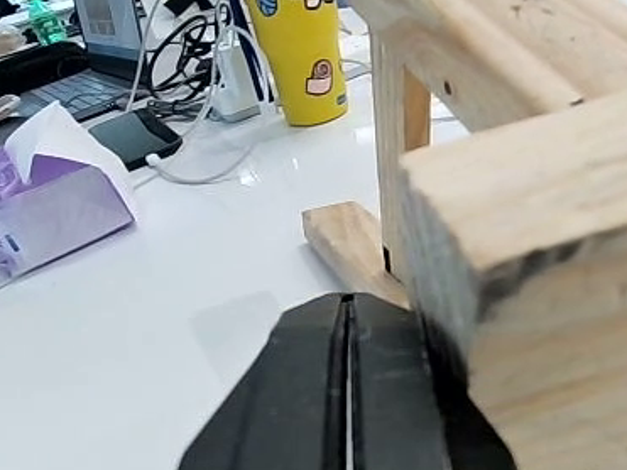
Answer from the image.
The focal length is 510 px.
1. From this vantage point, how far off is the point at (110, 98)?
roughly 77.8 cm
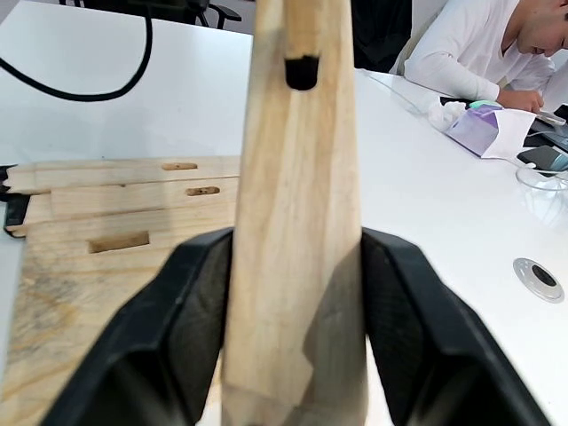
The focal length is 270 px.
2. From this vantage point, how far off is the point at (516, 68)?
roughly 92.5 cm
